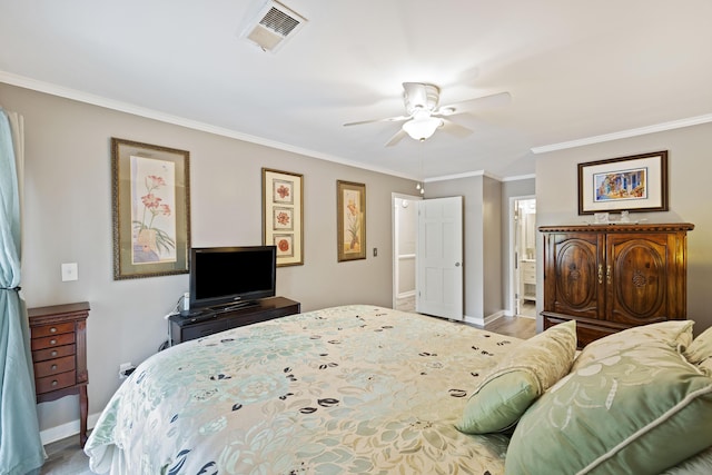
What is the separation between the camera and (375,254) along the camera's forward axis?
15.5ft

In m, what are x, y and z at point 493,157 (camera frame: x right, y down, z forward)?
(1.79, -1.05, 4.10)

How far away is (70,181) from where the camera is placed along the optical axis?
2295mm

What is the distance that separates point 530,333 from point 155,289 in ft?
15.6

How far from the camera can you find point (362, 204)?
4480mm

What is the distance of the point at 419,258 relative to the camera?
18.4 feet

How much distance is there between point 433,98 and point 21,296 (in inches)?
120

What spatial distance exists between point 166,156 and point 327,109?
1.47 metres

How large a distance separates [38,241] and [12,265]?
34 centimetres

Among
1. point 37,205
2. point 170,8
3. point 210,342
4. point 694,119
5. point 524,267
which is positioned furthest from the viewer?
point 524,267

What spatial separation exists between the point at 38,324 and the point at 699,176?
17.2 ft

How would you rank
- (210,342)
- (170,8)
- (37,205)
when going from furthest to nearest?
(37,205) > (210,342) > (170,8)

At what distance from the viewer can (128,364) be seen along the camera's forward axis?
2518 mm

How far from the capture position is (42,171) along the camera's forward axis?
2191mm

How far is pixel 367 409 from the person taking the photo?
1.07 metres

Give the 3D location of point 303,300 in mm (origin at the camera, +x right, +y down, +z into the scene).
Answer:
(-632, 759, 3760)

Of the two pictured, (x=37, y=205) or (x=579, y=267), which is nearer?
(x=37, y=205)

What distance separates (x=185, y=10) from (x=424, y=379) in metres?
1.98

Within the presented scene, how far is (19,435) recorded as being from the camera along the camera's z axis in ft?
6.00

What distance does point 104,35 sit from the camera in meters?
1.65

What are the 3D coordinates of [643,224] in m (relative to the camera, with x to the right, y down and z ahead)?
(2.62, -0.12, 2.86)

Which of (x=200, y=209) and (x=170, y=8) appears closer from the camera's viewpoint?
(x=170, y=8)

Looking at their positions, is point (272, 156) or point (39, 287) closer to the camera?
point (39, 287)
